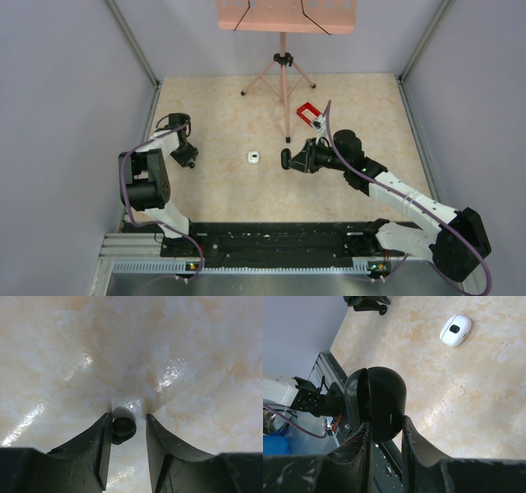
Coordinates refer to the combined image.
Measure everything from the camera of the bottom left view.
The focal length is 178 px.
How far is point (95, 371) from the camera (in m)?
0.131
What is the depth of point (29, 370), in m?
0.129
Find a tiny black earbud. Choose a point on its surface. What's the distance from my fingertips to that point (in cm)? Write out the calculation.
Where the fingertips would meet: at (127, 417), depth ≈ 14.9 cm
Tiny black earbud: at (124, 428), depth ≈ 14.5 cm
Ahead = object depth − fingertip depth = 14.5 − 14.9 = -0.4 cm
Right of the fingertips ≈ -0.3 cm
Down from the fingertips ≈ 0.8 cm
Straight-line distance = √(ahead² + right² + down²) = √((-0.4)² + (-0.3)² + 0.8²) = 0.9 cm
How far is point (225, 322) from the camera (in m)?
0.115
